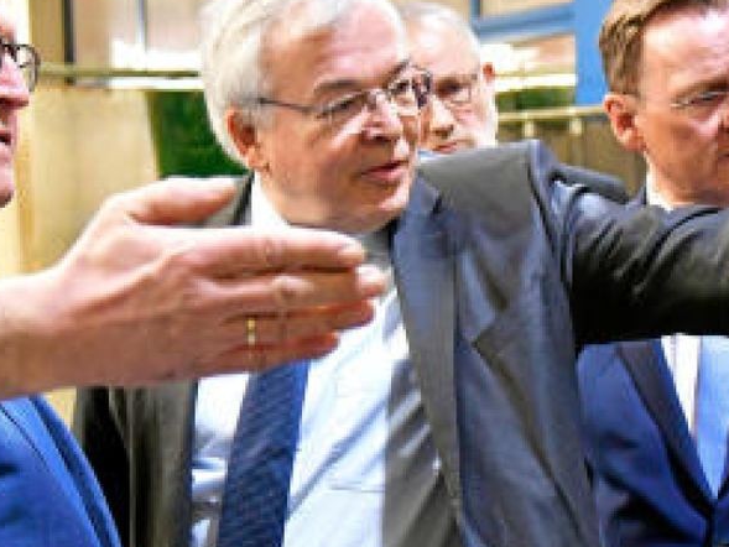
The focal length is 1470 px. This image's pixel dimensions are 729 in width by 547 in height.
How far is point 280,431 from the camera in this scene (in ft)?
5.02

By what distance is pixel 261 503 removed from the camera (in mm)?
1517

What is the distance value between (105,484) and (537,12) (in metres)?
3.09

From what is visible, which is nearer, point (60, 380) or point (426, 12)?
point (60, 380)

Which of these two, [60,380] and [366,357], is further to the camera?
[366,357]

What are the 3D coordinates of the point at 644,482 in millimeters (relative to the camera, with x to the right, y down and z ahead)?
(326, 243, 1704)

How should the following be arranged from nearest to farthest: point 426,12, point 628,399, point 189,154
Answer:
point 628,399 < point 426,12 < point 189,154

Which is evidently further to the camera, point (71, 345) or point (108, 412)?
point (108, 412)

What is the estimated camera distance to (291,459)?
153 cm

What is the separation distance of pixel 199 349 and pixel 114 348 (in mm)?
39

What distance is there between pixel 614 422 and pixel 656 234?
0.39 meters

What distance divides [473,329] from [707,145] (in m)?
0.66

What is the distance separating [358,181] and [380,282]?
919 millimetres

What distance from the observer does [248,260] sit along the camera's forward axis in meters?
0.65

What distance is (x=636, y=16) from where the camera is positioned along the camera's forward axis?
210cm

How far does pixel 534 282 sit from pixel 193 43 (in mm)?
5325

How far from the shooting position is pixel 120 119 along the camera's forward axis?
4061mm

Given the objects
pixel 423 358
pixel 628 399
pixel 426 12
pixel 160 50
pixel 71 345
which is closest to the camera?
pixel 71 345

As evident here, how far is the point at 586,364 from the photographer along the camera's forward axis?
5.86 ft

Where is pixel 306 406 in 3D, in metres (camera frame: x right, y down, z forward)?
(-0.06, 0.14, 1.56)

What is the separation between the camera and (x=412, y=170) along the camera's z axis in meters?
1.63

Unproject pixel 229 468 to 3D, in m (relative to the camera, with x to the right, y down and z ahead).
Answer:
(-0.14, 0.20, 1.53)

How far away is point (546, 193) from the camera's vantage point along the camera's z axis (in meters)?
1.55
